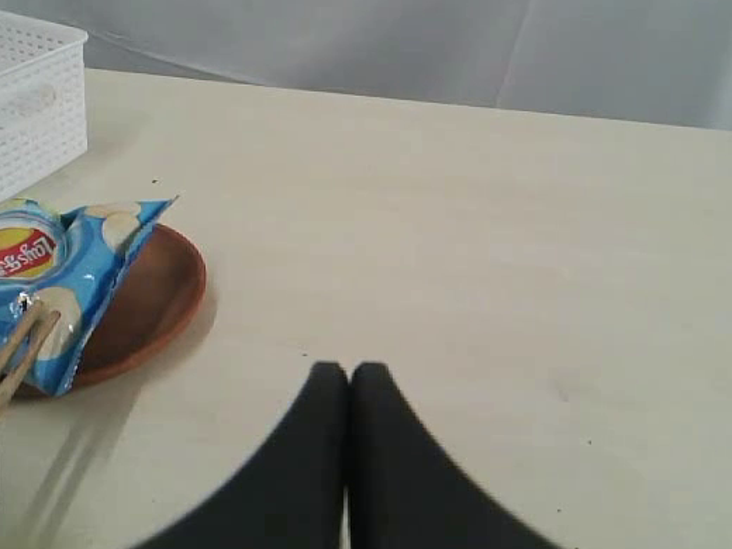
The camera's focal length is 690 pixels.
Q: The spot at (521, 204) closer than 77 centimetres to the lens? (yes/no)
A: Yes
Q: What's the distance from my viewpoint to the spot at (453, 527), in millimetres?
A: ~71 millimetres
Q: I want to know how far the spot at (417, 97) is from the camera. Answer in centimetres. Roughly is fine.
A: ~83 centimetres
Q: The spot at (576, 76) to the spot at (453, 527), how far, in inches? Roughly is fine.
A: ~31 inches
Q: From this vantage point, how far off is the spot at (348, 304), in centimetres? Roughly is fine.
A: ~42 centimetres
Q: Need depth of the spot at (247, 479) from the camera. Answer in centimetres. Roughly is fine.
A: ~8 centimetres
